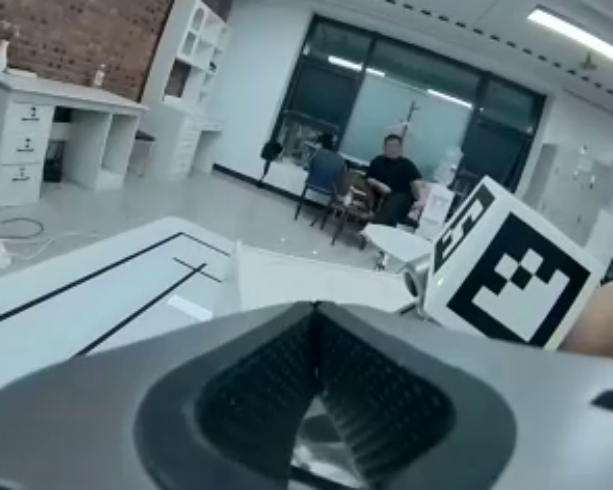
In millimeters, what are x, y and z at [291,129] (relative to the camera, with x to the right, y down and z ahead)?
(-201, -1554, 4053)

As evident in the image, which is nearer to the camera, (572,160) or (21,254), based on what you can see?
(21,254)

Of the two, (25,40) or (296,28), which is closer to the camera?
(25,40)

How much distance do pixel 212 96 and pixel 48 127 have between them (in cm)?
264.7

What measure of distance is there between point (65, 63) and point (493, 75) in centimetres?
490.8

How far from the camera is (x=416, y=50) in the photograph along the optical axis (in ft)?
11.468

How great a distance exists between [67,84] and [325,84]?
3.052m

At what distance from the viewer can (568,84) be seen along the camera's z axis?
3.062 m

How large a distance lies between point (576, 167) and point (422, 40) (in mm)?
2536

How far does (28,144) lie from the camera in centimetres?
141.8

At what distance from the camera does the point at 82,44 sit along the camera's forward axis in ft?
6.024

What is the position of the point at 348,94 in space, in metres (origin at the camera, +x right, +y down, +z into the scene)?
(0.566, -1.974, 3.798)

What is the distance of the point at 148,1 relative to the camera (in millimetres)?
2157

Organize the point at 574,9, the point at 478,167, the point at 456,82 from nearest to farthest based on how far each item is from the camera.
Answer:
1. the point at 574,9
2. the point at 456,82
3. the point at 478,167

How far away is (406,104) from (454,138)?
0.804 m

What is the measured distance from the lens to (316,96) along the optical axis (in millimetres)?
3856

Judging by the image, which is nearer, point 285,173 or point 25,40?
point 25,40

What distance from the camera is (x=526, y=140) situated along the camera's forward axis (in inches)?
145.24

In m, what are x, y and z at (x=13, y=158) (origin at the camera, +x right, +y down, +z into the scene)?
(-1.683, -0.374, 1.369)

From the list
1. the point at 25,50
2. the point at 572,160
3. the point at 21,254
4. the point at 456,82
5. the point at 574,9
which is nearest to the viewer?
the point at 21,254

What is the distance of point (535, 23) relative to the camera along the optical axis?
2.320 metres

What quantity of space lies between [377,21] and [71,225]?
390.7cm

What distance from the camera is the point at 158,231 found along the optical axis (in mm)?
477
